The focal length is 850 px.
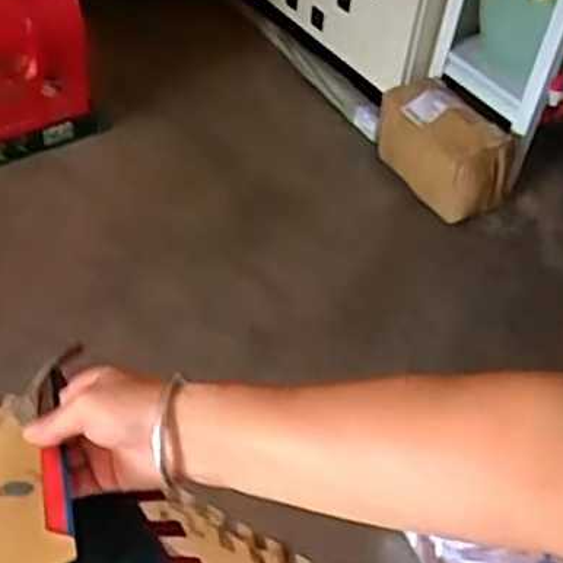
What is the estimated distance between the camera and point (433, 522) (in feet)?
1.353

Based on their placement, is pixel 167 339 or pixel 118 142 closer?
pixel 167 339

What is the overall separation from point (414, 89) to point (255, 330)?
1.958 feet

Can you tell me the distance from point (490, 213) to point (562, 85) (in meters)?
0.303

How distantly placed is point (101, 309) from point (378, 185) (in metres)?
0.642

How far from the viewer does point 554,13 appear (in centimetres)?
164.5

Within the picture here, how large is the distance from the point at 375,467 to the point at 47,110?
5.086 ft

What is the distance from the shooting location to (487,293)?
1736mm

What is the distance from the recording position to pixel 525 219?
69.93 inches

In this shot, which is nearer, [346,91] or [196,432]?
[196,432]

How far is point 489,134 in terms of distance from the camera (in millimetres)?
1703

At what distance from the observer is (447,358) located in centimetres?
176.1

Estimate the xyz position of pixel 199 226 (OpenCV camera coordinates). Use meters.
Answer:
(-0.166, -0.111, 1.703)

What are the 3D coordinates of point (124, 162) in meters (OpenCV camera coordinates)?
(-0.345, -0.262, 1.847)

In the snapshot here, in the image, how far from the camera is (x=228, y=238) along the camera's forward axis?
172.0cm

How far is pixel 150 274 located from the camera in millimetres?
1636

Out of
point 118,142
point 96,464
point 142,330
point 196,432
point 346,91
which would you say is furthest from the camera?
point 346,91

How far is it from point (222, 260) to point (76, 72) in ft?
1.793

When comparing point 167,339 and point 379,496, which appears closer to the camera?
point 379,496

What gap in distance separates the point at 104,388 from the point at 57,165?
1.434 metres

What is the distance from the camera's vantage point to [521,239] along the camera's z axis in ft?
5.768

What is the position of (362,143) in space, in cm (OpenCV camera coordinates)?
(18.7, -31.9, 194.0)

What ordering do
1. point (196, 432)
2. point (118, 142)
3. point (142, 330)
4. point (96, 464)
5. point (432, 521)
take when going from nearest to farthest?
point (432, 521) < point (196, 432) < point (96, 464) < point (142, 330) < point (118, 142)
